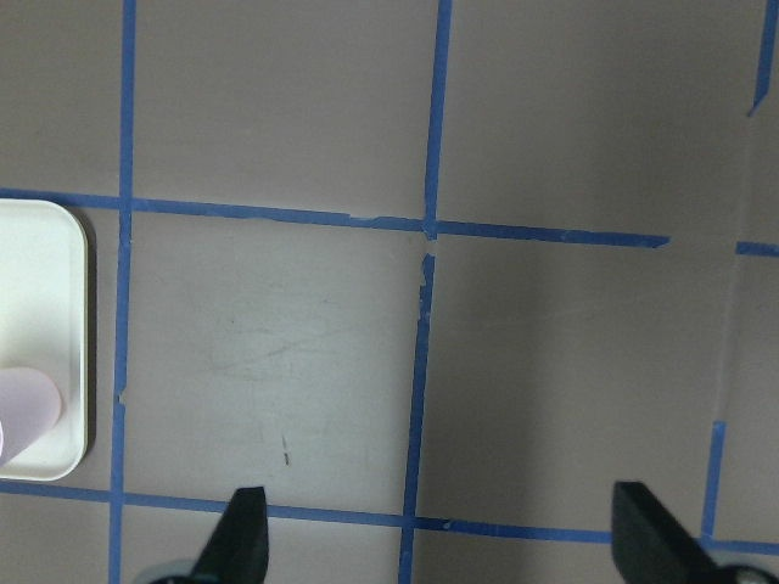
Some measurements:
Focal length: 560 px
From the fingertips, the distance to the pink cup comes to 15 inches.
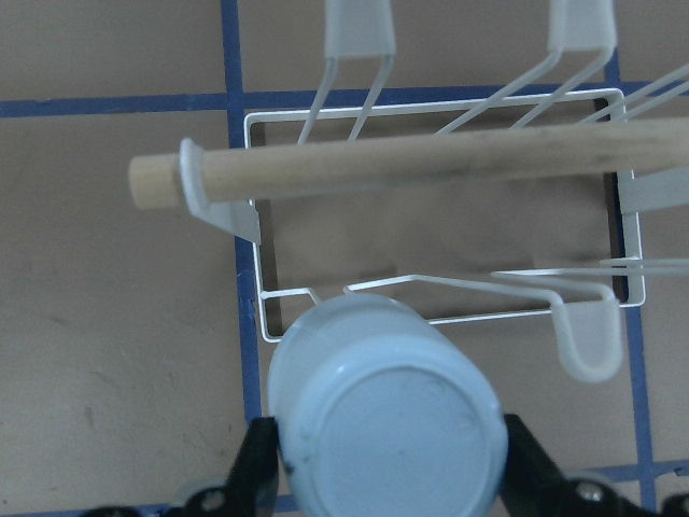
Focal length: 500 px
From the fingertips, the distance to the wooden rod comes to 4 inches.
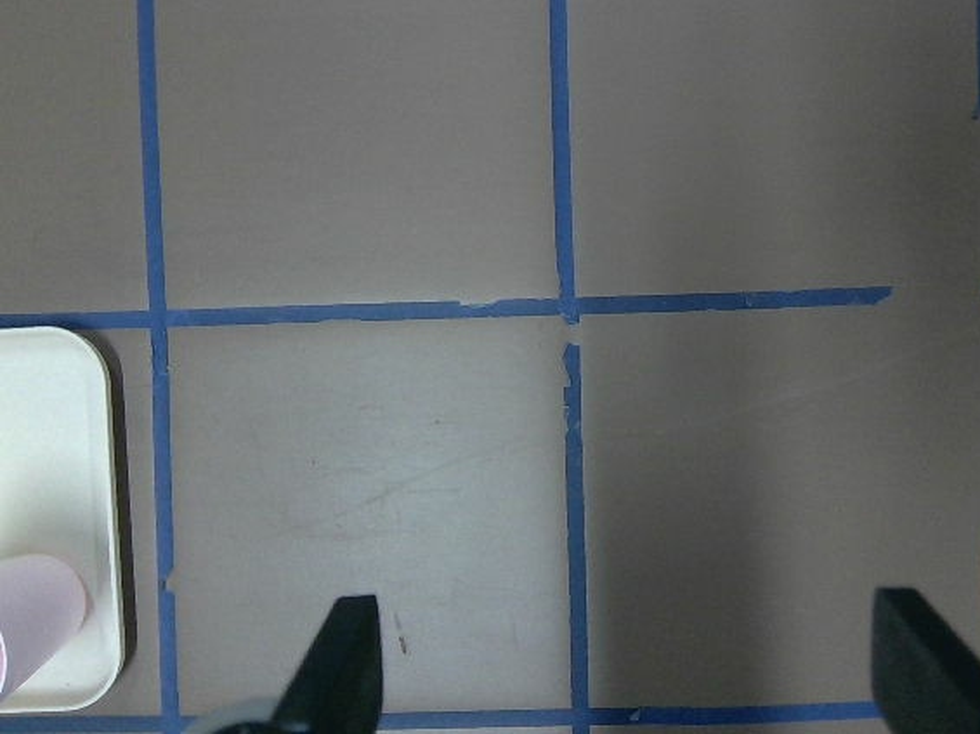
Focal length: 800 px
From the fingertips, the distance to the pink cup comes to 16 inches.
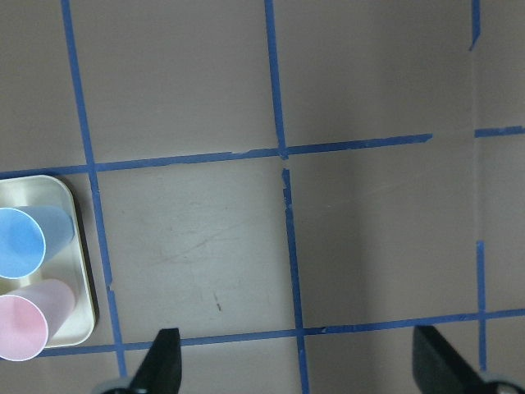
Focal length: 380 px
From the fingertips, the distance to the pink cup @ (35, 309) comes to 16 inches.
